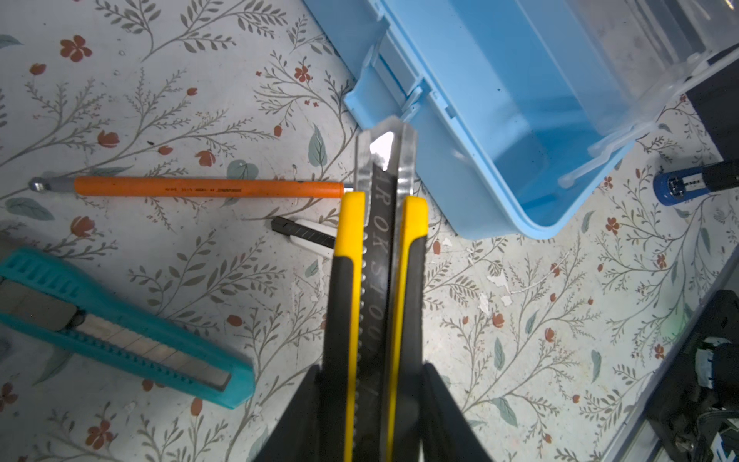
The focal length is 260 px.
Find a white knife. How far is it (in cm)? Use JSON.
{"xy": [308, 234], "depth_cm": 18.1}
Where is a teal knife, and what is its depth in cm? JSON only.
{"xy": [119, 327], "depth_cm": 15.2}
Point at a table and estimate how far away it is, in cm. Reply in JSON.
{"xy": [160, 100], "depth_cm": 17.7}
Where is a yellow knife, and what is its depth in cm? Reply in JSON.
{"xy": [350, 231], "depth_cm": 7.8}
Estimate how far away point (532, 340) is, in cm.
23.0
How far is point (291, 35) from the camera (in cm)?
21.1
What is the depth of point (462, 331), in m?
0.21
